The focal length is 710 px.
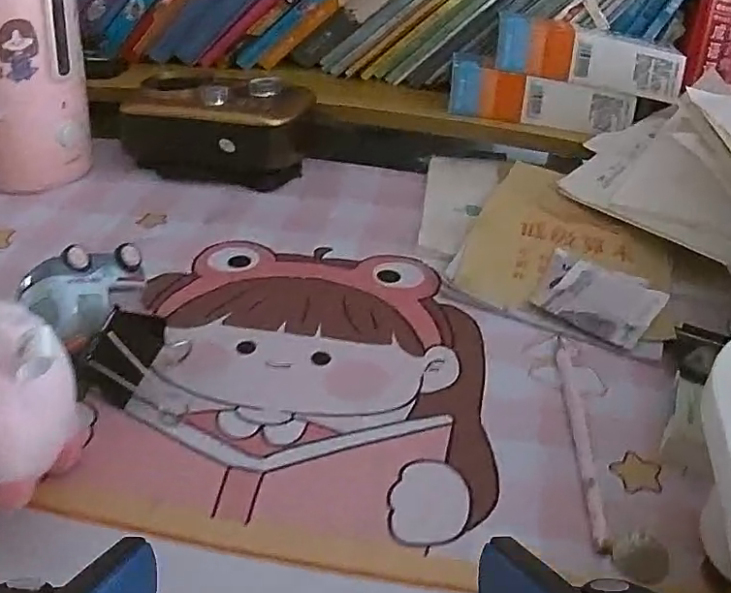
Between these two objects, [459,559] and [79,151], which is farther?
[79,151]

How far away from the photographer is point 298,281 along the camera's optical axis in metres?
0.412

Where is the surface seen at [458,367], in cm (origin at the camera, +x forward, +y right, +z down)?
(35.6, 4.6, 3.5)

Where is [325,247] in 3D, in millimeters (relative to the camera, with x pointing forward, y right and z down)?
(447, -25, -30)

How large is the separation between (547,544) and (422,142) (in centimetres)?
38.6

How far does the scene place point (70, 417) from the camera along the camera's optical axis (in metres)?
0.238

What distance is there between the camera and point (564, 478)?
0.970 feet

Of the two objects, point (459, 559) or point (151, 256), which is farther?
point (151, 256)

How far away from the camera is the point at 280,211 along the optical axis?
48.4 centimetres

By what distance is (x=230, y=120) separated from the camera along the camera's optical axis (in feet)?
1.606

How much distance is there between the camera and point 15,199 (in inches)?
19.21

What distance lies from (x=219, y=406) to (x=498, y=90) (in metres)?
0.356

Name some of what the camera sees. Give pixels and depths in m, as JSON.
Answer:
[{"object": "pencil", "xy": [583, 452], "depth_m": 0.306}, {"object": "black binder clip", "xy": [127, 355], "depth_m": 0.307}, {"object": "small grey frog-eyed gadget", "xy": [83, 287], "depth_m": 0.308}]

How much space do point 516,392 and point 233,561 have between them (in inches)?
6.31

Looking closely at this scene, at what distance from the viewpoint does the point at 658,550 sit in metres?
0.263

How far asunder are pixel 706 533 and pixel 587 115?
371 millimetres

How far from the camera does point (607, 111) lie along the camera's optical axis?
539mm
